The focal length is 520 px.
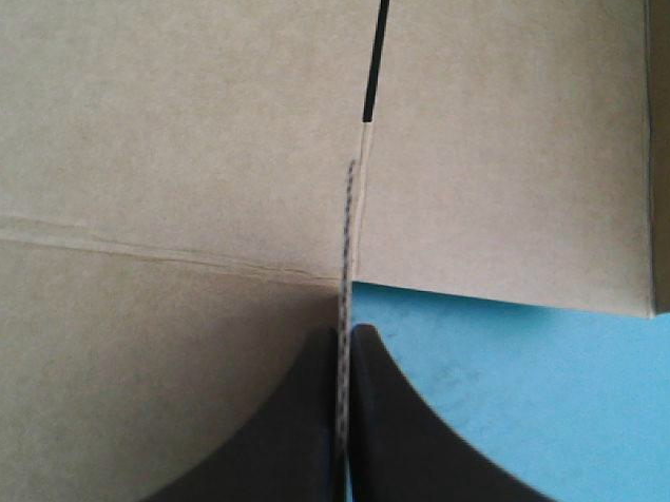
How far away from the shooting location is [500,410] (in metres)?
0.207

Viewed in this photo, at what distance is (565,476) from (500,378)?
43mm

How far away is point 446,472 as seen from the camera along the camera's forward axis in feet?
0.220

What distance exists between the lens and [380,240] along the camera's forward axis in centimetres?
20.3

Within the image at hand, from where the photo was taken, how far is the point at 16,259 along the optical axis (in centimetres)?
18.6

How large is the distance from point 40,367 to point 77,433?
0.084ft

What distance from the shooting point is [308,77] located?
215mm

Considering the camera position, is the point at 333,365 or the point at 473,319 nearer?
the point at 333,365

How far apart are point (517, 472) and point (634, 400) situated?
2.29 inches

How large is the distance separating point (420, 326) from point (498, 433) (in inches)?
1.95

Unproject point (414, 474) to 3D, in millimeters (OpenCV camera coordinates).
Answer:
(10, 28, 67)

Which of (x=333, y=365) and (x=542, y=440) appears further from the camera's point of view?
(x=542, y=440)

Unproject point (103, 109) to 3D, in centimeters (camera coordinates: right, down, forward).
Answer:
(-9.0, -5.5, 20.2)

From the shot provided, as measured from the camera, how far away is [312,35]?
21.9cm

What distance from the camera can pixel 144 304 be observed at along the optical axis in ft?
0.622

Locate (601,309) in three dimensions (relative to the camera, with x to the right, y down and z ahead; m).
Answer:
(0.104, 0.023, 0.206)

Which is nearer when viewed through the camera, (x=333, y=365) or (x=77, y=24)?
(x=333, y=365)

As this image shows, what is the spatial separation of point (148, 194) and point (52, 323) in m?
0.056

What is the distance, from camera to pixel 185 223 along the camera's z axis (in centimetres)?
19.7

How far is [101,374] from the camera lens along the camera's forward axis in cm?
18.3

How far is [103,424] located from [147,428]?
14 millimetres
